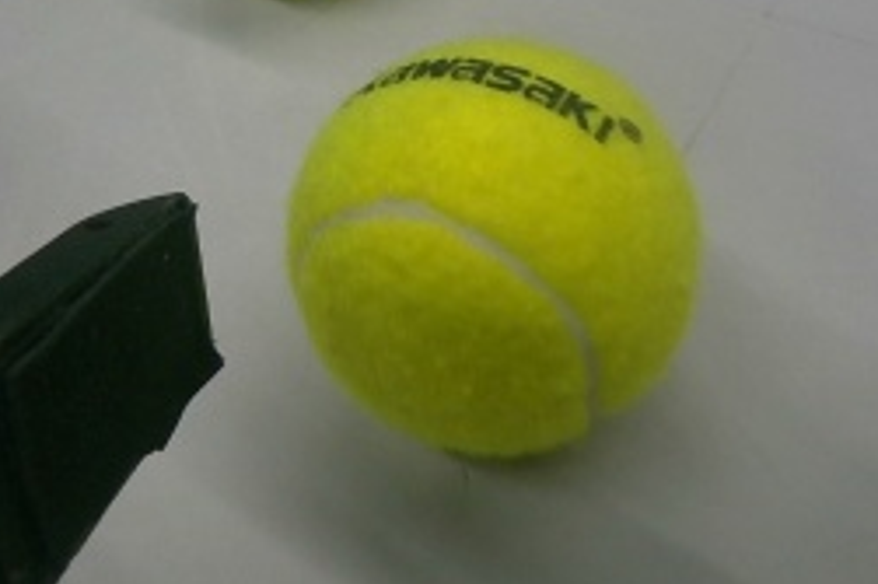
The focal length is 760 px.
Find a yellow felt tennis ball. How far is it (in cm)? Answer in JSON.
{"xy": [494, 218], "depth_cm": 9.6}
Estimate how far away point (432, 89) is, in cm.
10.6
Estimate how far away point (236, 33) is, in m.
0.227
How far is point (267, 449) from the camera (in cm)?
13.9
